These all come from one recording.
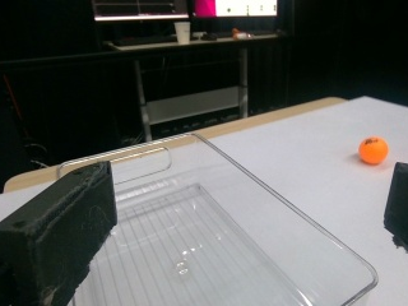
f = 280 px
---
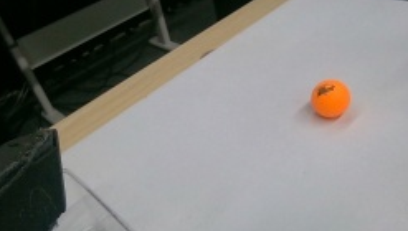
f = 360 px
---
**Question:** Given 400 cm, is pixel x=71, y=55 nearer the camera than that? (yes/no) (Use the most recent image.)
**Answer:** Yes

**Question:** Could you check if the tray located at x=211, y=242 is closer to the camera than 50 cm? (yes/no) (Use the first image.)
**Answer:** Yes

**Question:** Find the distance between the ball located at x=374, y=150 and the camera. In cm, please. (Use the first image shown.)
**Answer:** About 38.7 cm

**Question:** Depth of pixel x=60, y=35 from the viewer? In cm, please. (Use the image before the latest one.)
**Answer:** About 122.5 cm

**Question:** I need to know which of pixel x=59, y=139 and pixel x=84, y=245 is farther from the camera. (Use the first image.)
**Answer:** Pixel x=59, y=139

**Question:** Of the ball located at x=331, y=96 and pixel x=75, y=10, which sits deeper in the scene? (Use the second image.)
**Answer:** Pixel x=75, y=10

